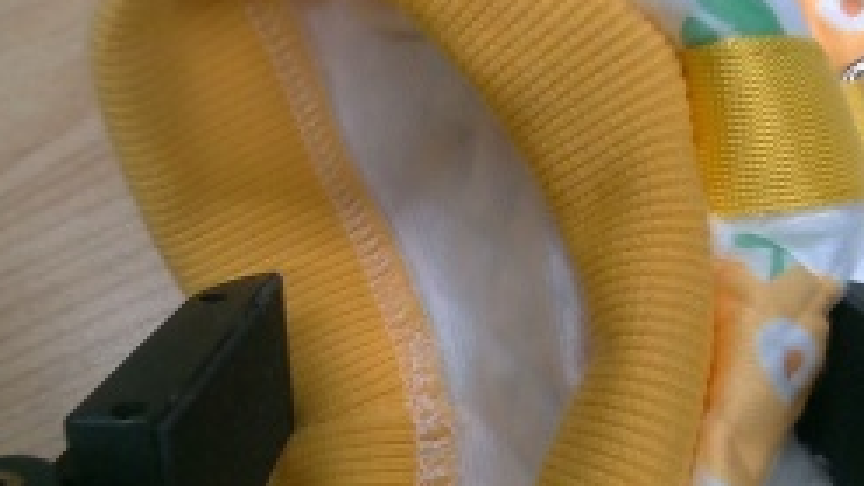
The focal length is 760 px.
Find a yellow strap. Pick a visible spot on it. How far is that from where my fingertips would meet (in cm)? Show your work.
Where the fingertips would meet: at (537, 334), depth ≈ 11.4 cm
Yellow strap: at (788, 134), depth ≈ 8.2 cm
Ahead = object depth − fingertip depth = 8.2 − 11.4 = -3.2 cm
Right of the fingertips ≈ 2.5 cm
Down from the fingertips ≈ -2.4 cm
Total distance = √(ahead² + right² + down²) = √((-3.2)² + 2.5² + (-2.4)²) = 4.7 cm
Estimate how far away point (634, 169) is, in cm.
7.1
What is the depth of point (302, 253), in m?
0.097
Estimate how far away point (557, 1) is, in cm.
7.8
